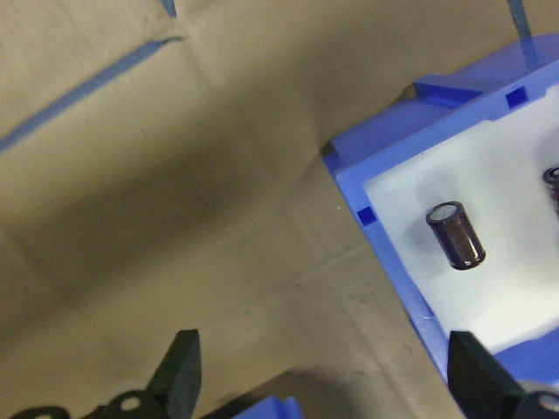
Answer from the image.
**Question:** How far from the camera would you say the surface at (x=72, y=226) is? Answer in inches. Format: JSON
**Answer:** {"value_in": 14.6}

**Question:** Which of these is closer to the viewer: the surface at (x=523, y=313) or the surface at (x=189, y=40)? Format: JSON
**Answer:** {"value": "surface at (x=189, y=40)"}

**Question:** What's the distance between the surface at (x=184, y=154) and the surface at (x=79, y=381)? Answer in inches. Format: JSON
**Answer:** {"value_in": 10.8}

